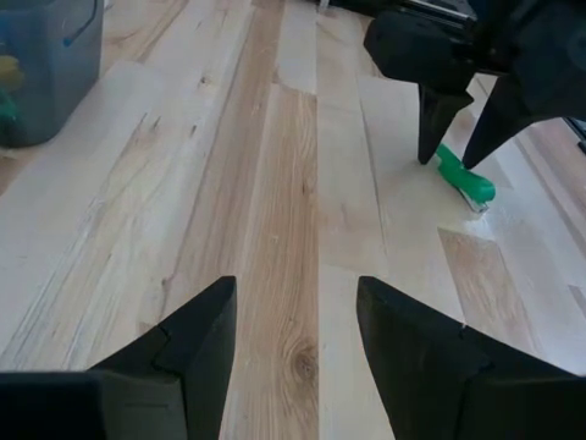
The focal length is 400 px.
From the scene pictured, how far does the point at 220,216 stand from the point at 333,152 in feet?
0.40

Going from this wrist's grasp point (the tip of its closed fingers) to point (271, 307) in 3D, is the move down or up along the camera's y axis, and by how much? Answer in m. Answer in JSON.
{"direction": "down", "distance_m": 0.024}

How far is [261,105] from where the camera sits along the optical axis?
33.2 centimetres

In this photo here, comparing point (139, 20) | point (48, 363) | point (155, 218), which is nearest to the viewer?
point (48, 363)

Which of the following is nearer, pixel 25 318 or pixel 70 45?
pixel 25 318

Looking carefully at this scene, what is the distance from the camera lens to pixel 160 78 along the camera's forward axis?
318mm

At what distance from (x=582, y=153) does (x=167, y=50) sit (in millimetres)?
445

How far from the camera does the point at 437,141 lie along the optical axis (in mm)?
313

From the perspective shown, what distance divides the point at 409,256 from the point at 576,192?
0.23 metres

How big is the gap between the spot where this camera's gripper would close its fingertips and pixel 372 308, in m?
0.02

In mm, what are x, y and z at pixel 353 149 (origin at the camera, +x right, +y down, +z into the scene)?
(48, -57, 324)

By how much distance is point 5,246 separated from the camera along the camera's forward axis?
17.7cm

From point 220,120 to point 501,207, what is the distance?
9.10 inches

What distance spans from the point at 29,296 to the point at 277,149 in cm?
18.6

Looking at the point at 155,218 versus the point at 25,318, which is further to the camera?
the point at 155,218

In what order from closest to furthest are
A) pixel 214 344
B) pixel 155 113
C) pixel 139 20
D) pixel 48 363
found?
pixel 214 344, pixel 48 363, pixel 155 113, pixel 139 20

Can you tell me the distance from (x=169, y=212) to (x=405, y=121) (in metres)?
0.26

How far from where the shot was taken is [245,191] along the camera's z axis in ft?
0.83

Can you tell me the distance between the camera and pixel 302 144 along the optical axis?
0.31m

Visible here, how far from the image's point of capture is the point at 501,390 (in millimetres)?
55

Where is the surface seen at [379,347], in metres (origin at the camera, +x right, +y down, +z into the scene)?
(0.020, 0.029, 0.092)

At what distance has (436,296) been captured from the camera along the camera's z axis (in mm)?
236

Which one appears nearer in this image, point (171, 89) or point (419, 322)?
point (419, 322)

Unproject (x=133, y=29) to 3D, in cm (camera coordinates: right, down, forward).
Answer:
(-15.1, -18.0, 36.5)

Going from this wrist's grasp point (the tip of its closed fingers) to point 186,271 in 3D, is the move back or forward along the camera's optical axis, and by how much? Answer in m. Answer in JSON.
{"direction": "forward", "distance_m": 0.088}

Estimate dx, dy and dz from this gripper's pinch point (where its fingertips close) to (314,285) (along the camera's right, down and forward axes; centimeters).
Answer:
(0.9, 1.5, 10.6)

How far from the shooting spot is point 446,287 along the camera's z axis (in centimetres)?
24.4
